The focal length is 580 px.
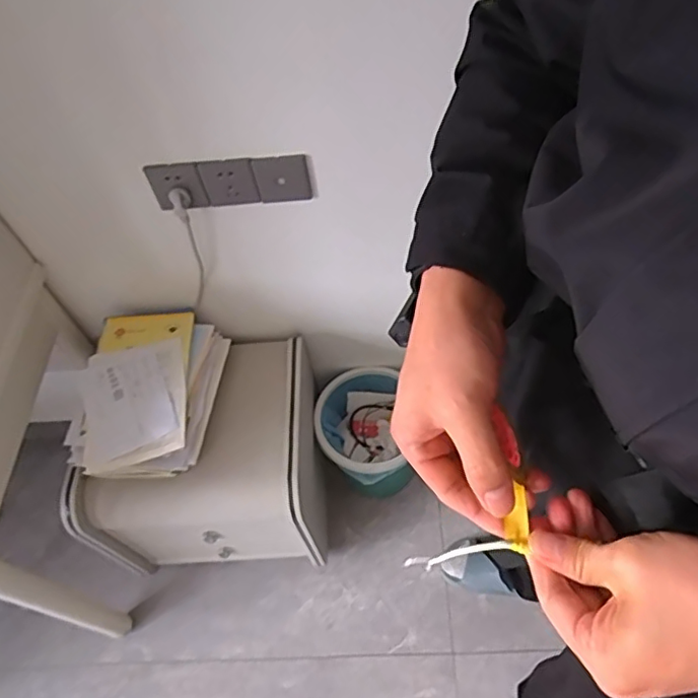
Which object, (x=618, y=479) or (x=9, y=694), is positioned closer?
(x=618, y=479)

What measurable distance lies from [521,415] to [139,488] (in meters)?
0.83

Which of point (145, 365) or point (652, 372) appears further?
point (145, 365)

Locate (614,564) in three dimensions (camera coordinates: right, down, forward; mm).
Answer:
(135, 110, 294)

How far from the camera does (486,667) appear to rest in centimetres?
124.9

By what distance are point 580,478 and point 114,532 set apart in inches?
39.63

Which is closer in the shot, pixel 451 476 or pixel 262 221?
pixel 451 476

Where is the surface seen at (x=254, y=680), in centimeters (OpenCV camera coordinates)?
(-20.8, 72.6, 127.6)

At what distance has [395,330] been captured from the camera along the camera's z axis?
423mm

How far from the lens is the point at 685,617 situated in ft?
0.86

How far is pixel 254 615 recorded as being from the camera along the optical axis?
1348 mm

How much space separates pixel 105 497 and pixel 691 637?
1023 mm

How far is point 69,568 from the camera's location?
53.76 inches

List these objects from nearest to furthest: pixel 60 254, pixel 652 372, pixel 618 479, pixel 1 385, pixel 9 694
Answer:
pixel 652 372, pixel 618 479, pixel 1 385, pixel 60 254, pixel 9 694

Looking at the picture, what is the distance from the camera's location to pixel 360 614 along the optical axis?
1.32 meters

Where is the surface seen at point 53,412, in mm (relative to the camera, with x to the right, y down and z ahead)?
(-721, 154, 1424)

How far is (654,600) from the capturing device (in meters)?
0.27

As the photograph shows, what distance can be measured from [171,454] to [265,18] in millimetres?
695

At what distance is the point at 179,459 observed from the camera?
3.412 ft

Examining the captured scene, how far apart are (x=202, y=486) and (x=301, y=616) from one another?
0.48 metres

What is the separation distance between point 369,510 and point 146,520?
57.1 centimetres

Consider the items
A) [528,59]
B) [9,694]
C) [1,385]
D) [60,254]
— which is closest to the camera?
[528,59]

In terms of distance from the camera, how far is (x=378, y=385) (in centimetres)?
141.4
